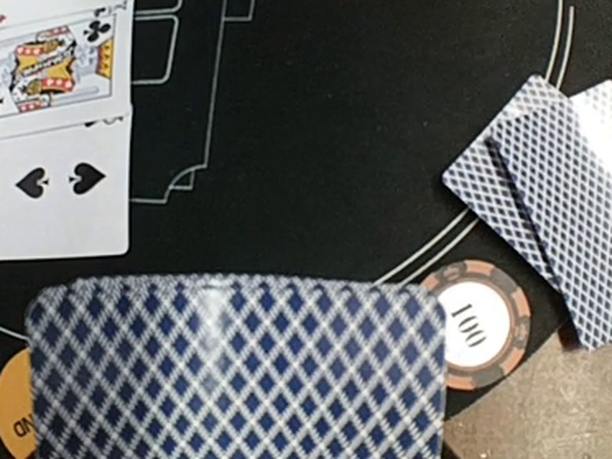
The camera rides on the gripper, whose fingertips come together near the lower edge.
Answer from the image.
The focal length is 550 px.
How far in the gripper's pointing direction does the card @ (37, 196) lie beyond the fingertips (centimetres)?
About 12.2 cm.

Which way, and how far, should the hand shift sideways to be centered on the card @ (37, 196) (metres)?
Looks like 0.082 m left.

